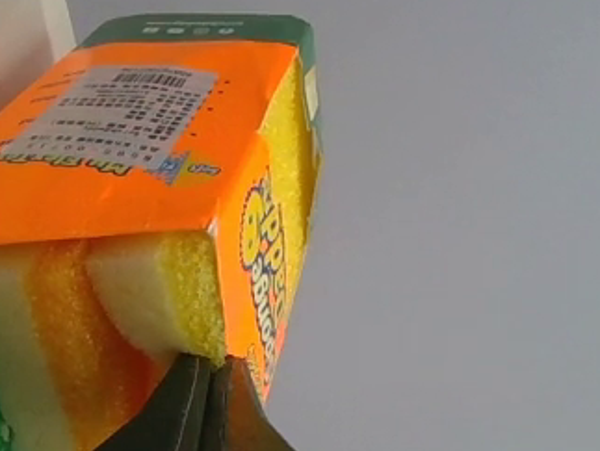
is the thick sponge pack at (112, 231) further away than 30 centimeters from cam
No

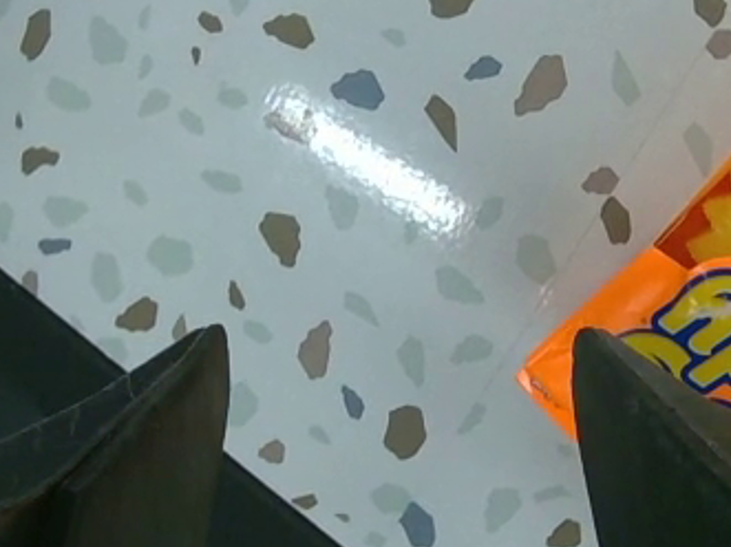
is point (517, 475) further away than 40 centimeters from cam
No

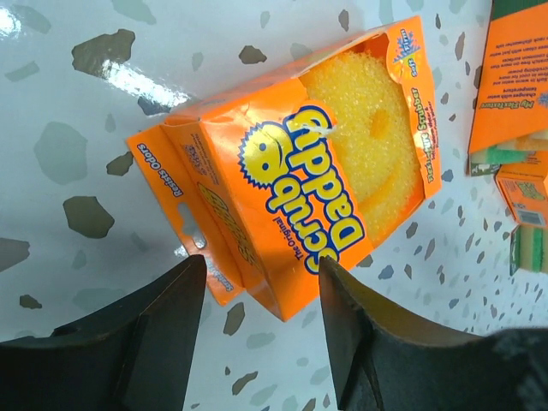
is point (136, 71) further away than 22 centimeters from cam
No

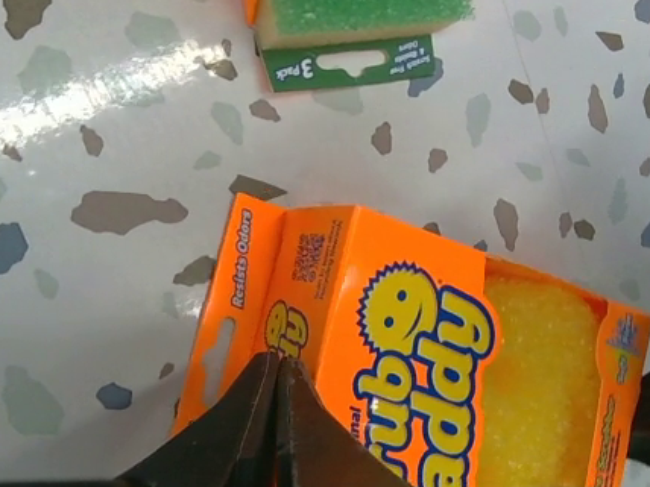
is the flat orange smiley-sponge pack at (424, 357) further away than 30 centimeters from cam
No

